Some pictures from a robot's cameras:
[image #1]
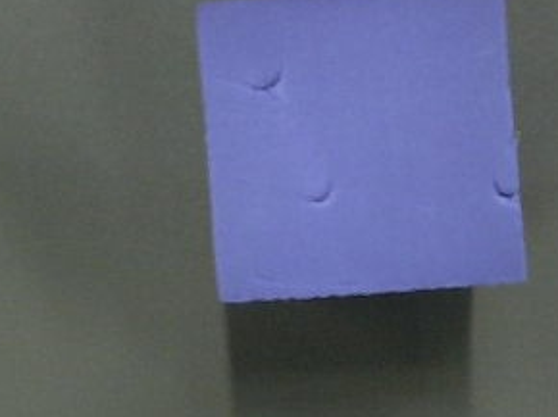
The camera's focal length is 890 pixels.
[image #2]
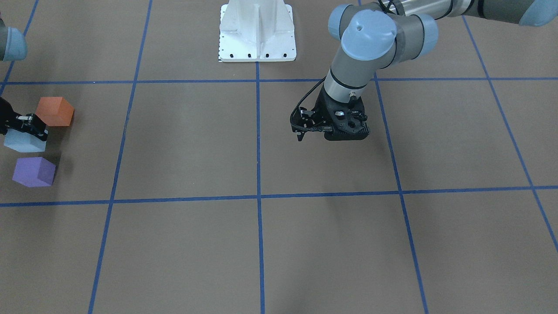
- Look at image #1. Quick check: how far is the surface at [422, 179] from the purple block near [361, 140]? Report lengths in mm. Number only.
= 14
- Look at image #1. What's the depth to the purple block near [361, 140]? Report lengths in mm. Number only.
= 173
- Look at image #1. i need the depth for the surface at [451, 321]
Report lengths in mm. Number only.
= 235
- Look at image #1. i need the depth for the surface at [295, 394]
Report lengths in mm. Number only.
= 238
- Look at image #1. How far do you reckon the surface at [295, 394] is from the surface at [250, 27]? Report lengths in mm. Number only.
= 107
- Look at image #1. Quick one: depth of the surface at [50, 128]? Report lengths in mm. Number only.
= 238
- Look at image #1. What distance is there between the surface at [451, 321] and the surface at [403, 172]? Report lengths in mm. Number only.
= 76
